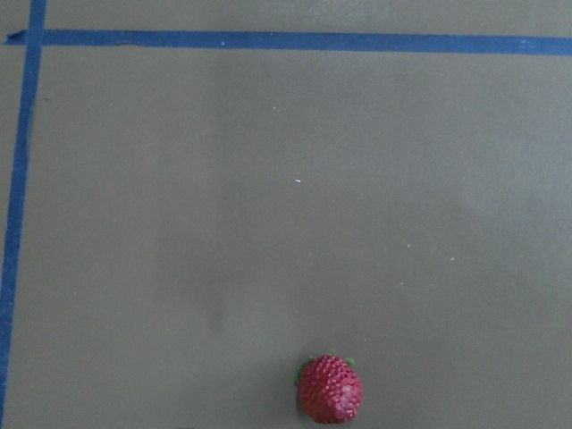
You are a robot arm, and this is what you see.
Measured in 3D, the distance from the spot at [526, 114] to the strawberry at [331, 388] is 175 mm.
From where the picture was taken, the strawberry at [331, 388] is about 191 mm away.
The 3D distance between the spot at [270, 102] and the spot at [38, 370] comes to 197 mm.
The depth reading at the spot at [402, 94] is 227 mm.
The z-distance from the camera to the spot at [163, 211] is 230 mm.
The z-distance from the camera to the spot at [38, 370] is 228 mm.
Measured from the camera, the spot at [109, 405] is 224 mm away.
